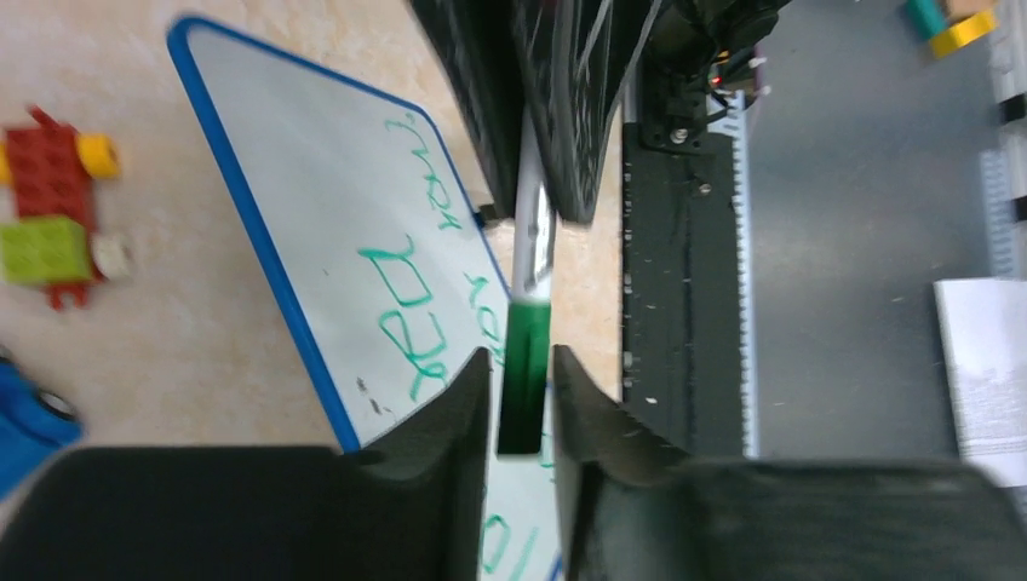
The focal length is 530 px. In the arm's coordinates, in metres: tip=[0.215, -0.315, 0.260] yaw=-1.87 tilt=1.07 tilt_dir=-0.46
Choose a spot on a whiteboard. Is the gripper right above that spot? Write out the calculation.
Whiteboard: pixel (376, 257)
Going straight down, the gripper lands at: (521, 358)
Offset right in the picture ≈ -0.042 m
Offset up in the picture ≈ 0.053 m
Picture right, in the arm's axes = (cos(yaw), sin(yaw)) = (cos(-1.87), sin(-1.87)) = (-0.295, -0.956)
Picture up, in the arm's axes = (-sin(yaw), cos(yaw)) = (0.956, -0.295)
Move = offset right × picture right + offset up × picture up = -0.042 × (-0.295, -0.956) + 0.053 × (0.956, -0.295) = (0.063, 0.025) m
Goal = tip + move = (0.215, -0.315) + (0.063, 0.025) = (0.278, -0.290) m
Distance to move = √(0.063² + 0.025²) = 0.068 m
Lined up (within 0.02 m)? 0.068 ≥ 0.02, so no
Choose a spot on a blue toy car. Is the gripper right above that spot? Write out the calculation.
Blue toy car: pixel (40, 426)
Going straight down, the gripper lands at: (521, 358)
Offset right in the picture ≈ -0.215 m
Offset up in the picture ≈ -0.030 m
Picture right, in the arm's axes = (cos(yaw), sin(yaw)) = (cos(-1.87), sin(-1.87)) = (-0.295, -0.956)
Picture up, in the arm's axes = (-sin(yaw), cos(yaw)) = (0.956, -0.295)
Move = offset right × picture right + offset up × picture up = -0.215 × (-0.295, -0.956) + (-0.030) × (0.956, -0.295) = (0.035, 0.214) m
Goal = tip + move = (0.215, -0.315) + (0.035, 0.214) = (0.250, -0.101) m
Distance to move = √(0.035² + 0.214²) = 0.217 m
Lined up (within 0.02 m)? 0.217 ≥ 0.02, so no
